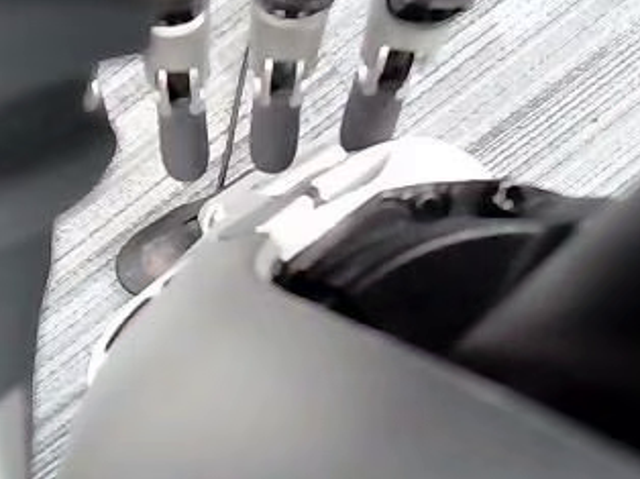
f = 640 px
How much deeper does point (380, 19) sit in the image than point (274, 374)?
Looks like 58mm.

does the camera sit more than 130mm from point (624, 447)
no

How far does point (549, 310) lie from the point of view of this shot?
Depth: 80mm.

